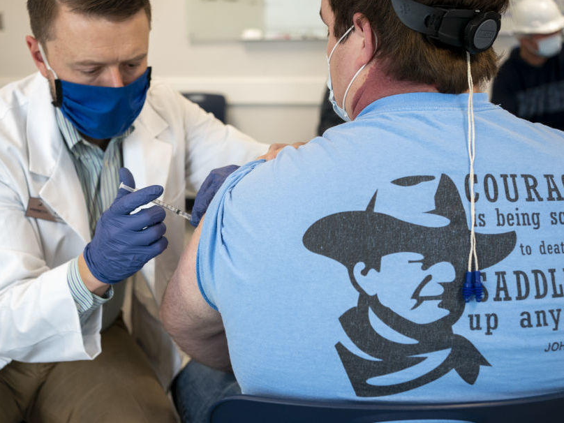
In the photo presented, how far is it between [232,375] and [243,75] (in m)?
2.94

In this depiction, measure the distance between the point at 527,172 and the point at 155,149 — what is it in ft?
3.21

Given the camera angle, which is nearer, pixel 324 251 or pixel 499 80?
pixel 324 251

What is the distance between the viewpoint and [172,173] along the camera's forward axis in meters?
1.54

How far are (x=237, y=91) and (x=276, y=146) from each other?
109 inches

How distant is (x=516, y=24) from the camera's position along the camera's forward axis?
3.38 m

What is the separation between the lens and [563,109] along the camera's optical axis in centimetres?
343

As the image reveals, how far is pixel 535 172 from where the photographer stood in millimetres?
753

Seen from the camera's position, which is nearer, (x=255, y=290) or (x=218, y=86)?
(x=255, y=290)

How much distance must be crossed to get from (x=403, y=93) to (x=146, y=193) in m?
0.48

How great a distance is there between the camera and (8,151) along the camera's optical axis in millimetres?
1248

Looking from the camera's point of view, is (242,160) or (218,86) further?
(218,86)

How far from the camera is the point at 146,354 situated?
5.16 ft

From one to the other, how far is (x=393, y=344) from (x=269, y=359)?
0.53ft

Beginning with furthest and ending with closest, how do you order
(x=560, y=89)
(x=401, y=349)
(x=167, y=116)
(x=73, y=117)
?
(x=560, y=89) > (x=167, y=116) > (x=73, y=117) > (x=401, y=349)

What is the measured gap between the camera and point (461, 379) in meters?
0.72

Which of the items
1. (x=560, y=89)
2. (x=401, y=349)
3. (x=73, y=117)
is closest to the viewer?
(x=401, y=349)

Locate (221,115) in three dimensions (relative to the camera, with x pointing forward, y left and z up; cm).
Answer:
(377, 40, 64)

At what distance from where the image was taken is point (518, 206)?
0.73 m

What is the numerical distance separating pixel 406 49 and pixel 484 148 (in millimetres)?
204

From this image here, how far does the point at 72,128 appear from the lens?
4.40ft

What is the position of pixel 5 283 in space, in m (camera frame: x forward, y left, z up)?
(1.12, 0.55, -0.14)

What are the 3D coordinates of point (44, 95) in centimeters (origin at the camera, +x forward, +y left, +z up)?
(134, 57, 28)
